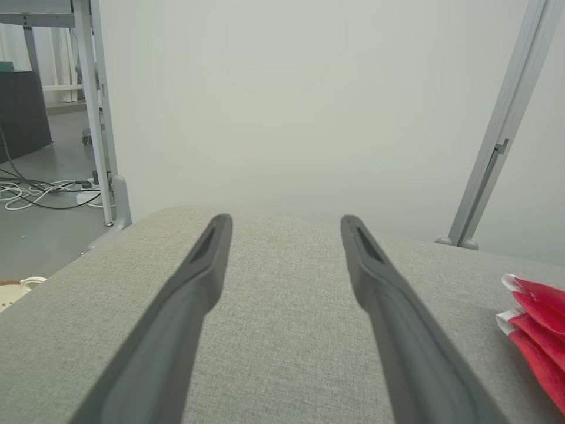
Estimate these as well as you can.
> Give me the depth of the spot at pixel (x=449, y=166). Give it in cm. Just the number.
66.3
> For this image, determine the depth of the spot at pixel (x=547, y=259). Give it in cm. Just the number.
70.2
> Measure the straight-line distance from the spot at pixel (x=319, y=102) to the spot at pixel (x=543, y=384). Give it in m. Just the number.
0.630
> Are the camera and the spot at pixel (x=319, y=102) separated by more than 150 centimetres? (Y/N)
N
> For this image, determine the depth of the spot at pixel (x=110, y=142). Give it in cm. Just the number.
89.7
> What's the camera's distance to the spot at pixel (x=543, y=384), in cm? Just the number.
19.3
